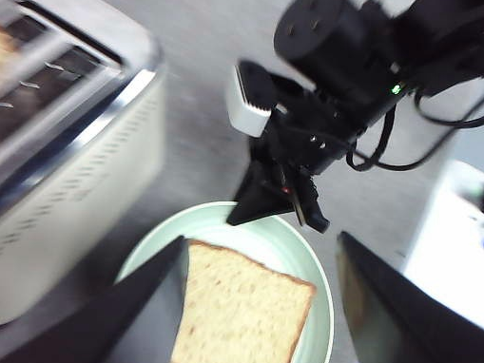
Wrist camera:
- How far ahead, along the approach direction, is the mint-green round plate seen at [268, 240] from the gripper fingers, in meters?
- 0.264m
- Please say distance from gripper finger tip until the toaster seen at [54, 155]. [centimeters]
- 22.3cm
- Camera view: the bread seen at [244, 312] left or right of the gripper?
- Left
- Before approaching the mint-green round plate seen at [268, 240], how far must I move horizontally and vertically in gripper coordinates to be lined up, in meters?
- Right 0.004m, down 0.172m
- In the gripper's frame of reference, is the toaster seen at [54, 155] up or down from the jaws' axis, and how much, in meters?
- Down 0.040m
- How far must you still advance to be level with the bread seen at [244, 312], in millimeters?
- 161mm
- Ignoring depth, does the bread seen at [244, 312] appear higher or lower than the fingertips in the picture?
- Lower
